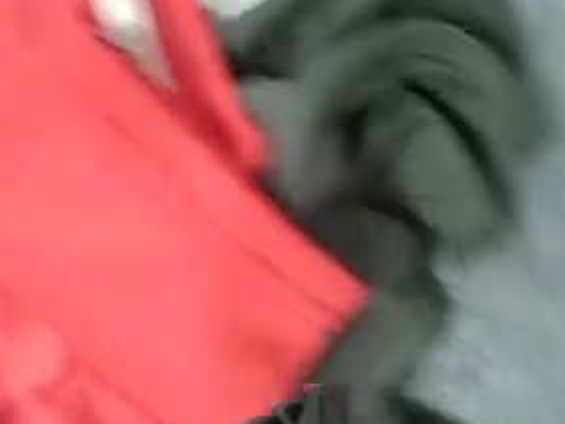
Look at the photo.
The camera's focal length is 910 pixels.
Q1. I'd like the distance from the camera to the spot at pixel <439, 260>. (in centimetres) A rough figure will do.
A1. Depth: 25 cm.

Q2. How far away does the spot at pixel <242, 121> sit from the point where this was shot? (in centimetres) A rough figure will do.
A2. The spot at pixel <242, 121> sits about 21 cm away.

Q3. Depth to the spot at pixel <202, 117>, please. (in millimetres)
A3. 217 mm or so.

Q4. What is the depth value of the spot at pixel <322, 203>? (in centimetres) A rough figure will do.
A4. Estimated at 22 cm.

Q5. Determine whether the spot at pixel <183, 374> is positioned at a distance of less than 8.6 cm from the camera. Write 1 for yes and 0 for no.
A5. 0

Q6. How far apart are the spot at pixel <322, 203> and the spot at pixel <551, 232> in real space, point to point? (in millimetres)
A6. Estimated: 70 mm.

